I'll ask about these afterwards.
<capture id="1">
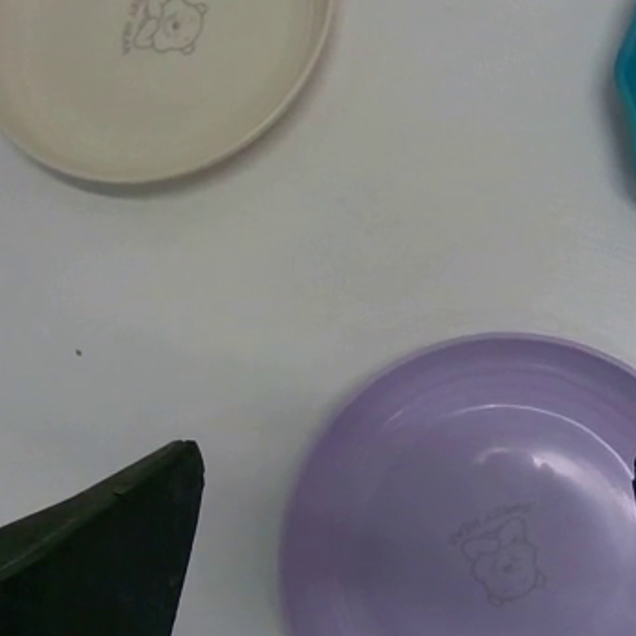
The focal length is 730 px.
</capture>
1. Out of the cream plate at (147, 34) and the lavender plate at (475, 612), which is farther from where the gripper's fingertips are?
the cream plate
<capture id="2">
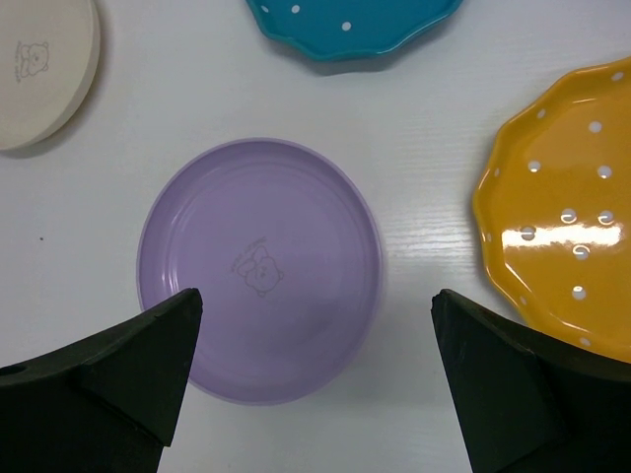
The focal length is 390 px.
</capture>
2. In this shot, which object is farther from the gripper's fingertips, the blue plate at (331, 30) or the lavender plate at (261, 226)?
the blue plate
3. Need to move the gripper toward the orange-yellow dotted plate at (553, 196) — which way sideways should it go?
right
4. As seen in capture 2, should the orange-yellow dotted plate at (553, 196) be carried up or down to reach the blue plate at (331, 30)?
up
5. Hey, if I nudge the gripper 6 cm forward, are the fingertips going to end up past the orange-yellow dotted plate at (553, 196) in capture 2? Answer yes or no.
no
